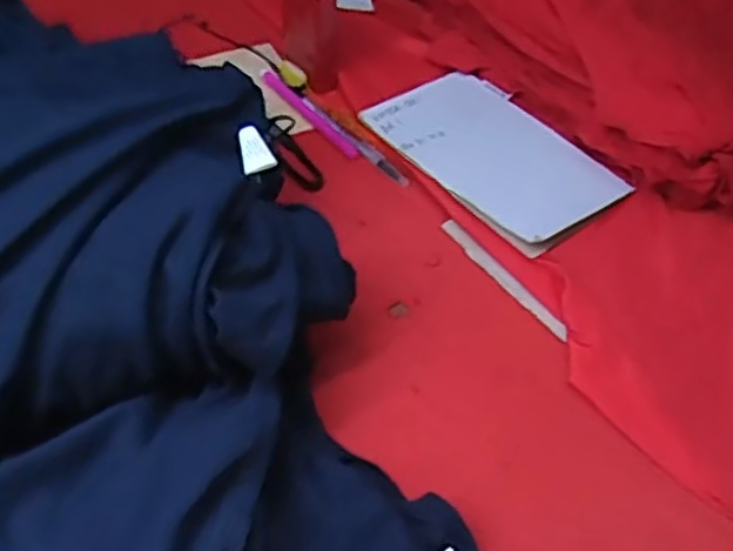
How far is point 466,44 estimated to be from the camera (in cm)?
72.4

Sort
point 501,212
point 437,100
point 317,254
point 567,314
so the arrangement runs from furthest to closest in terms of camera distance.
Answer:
point 437,100, point 501,212, point 567,314, point 317,254

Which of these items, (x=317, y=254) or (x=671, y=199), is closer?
(x=317, y=254)

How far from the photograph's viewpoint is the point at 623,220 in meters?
0.579

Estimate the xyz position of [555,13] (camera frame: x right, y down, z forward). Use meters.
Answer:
(0.165, -0.229, 0.663)

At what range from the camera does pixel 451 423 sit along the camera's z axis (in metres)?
0.493

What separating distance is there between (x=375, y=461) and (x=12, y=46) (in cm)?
34.8

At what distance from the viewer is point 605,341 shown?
0.516 meters

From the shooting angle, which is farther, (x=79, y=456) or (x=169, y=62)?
(x=169, y=62)

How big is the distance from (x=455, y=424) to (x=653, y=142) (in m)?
0.269

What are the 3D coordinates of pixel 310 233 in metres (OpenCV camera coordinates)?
(-0.032, -0.025, 0.469)

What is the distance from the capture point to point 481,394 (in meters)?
0.502

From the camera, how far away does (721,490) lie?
0.462 meters

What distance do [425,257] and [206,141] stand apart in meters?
0.188

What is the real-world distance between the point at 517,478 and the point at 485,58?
403 mm

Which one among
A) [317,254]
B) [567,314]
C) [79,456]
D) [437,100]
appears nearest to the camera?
[79,456]

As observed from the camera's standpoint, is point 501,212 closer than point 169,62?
No

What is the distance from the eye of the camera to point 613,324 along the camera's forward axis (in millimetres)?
524

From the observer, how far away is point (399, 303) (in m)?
0.551

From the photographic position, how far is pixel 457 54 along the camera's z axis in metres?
0.720

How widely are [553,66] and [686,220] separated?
0.583ft

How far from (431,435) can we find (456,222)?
0.176 meters

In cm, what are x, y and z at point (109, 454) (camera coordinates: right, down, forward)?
(-12.6, 8.8, 41.5)
